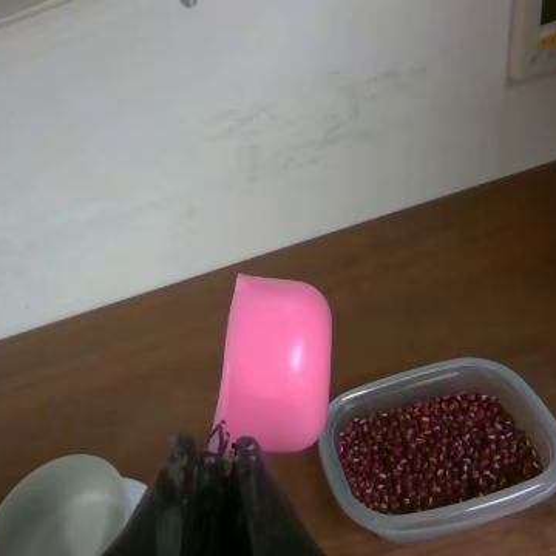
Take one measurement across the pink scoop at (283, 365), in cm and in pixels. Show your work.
Physical size ≈ 2.3 cm
Opposite edges: (225, 358), (329, 372)
Apparent size = sqrt((329 - 225)^2 + (372 - 358)^2) = 105 px
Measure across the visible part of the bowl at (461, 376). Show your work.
Physical size ≈ 16.3 cm
Opposite edges: (329, 482), (551, 415)
Apparent size = sqrt((551 - 329)^2 + (482 - 415)^2) = 232 px
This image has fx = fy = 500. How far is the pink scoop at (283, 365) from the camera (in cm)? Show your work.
Depth = focal length * physical size / apparent size = 500 * 2.3 / 105 = 11.0 cm
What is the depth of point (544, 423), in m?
0.35
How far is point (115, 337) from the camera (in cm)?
66.2
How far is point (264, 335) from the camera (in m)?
0.11
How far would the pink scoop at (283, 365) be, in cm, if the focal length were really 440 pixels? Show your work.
Depth = focal length * physical size / apparent size = 440 * 2.3 / 105 = 9.6 cm
